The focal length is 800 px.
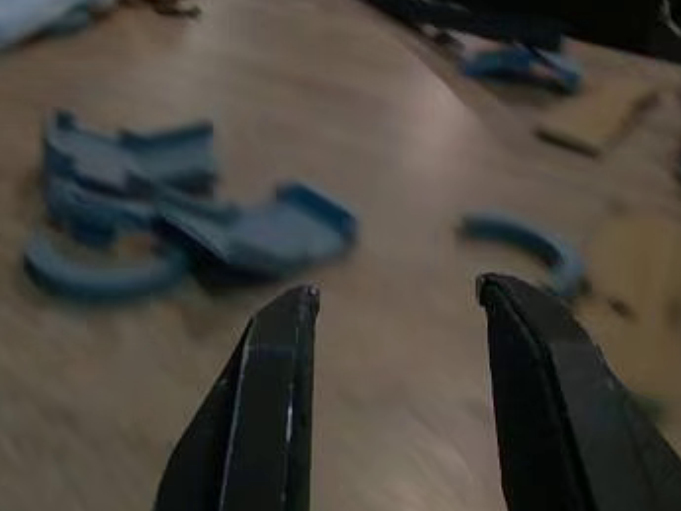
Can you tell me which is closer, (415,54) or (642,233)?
(642,233)

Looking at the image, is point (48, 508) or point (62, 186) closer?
point (48, 508)

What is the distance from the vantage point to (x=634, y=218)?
407mm

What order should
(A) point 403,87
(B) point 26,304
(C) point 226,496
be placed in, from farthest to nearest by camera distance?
(A) point 403,87 > (B) point 26,304 > (C) point 226,496

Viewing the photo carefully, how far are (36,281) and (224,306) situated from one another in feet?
0.239

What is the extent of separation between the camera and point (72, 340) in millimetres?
287

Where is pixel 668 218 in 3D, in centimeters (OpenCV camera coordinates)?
(16.9, -2.0, 41.5)

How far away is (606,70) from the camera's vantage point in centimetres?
60.7

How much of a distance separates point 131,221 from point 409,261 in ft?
0.390

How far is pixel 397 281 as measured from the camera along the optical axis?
1.107ft

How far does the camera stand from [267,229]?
0.341 meters

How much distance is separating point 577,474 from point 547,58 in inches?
20.96

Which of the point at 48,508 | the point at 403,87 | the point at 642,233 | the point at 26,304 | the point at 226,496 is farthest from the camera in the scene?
the point at 403,87

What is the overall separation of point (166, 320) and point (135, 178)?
75 millimetres

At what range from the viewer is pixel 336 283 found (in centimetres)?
33.1

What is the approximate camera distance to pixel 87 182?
334 millimetres

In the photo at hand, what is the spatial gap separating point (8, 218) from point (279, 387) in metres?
0.304

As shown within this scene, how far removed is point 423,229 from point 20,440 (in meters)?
0.200

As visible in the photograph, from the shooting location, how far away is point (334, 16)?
2.189 ft

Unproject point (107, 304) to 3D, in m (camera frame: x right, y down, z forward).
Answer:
(-0.088, 0.018, 0.305)

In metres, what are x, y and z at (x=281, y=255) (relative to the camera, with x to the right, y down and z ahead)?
(-0.024, -0.001, 0.321)

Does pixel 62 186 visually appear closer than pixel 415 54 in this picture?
Yes

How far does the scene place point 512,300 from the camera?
0.102 metres
